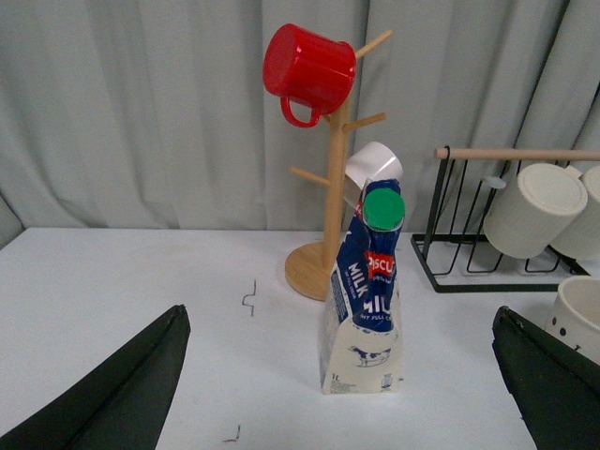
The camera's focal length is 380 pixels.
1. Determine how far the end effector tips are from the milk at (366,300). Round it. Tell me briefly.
16 cm from the fingertips.
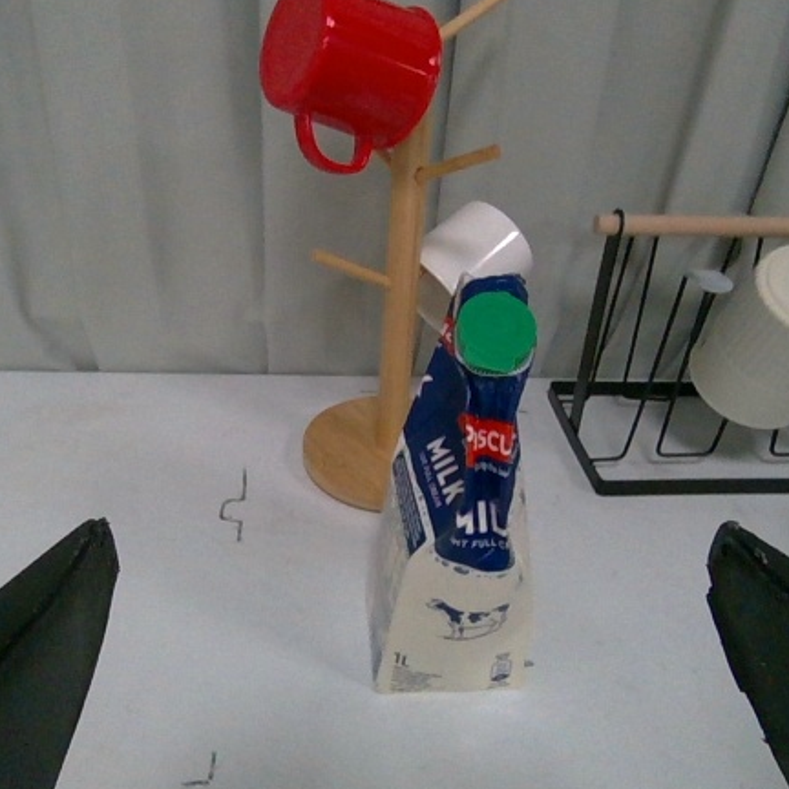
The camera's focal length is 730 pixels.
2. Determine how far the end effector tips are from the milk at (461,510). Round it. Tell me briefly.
16 cm from the fingertips.
